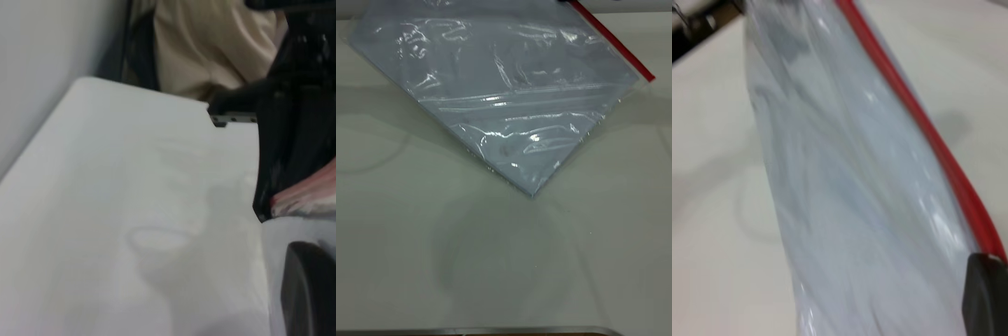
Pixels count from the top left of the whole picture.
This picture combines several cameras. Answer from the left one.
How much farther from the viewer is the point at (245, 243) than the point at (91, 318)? Estimated 113 mm.
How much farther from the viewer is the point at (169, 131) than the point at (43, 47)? Estimated 124 mm.
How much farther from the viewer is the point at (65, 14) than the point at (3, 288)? Estimated 211 mm.
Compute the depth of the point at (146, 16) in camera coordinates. About 842 mm.
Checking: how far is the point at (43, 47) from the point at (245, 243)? approx 354 mm
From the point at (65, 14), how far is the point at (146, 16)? I'd say 268 mm.
